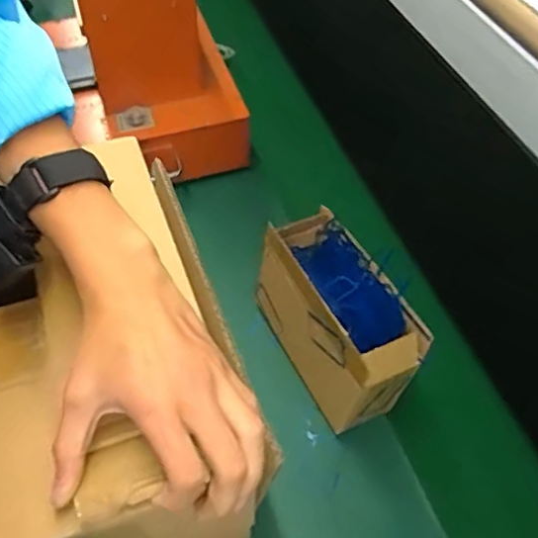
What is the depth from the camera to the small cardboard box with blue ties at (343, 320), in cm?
61.9
